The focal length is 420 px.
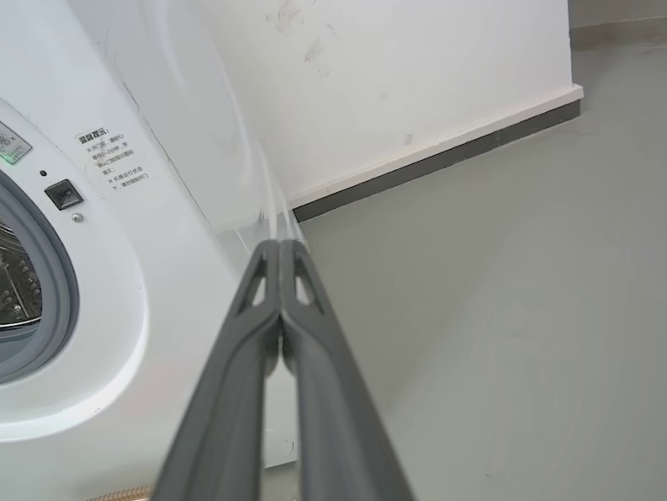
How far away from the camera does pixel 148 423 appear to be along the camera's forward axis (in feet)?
1.56

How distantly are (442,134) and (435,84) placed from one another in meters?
0.12

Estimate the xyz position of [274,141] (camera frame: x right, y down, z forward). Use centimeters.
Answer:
(-13.3, -25.0, 93.1)

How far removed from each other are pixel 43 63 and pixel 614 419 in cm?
66.7

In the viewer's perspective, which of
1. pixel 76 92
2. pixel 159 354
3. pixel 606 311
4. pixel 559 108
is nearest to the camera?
pixel 76 92

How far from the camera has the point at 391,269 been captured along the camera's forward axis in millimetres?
845

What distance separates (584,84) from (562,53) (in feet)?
0.73

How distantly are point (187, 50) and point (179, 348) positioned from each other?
1.126 ft

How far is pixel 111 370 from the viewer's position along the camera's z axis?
442 mm

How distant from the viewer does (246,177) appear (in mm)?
549

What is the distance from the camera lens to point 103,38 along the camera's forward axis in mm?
250

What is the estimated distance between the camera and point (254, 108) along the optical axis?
2.891 ft

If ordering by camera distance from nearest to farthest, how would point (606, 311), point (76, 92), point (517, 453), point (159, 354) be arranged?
point (76, 92), point (159, 354), point (517, 453), point (606, 311)

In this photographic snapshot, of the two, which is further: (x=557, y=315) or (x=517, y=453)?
(x=557, y=315)

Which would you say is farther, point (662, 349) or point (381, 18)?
point (381, 18)

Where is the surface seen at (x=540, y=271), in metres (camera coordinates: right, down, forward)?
(0.332, 0.032, 0.723)

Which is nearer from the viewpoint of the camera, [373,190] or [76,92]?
[76,92]

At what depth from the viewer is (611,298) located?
0.65 m

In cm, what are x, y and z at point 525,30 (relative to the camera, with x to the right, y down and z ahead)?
(39.4, -45.4, 88.6)

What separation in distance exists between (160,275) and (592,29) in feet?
4.58

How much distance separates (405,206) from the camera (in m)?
0.98

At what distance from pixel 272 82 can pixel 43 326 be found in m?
0.66

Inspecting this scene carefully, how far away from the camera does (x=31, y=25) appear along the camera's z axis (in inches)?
8.81
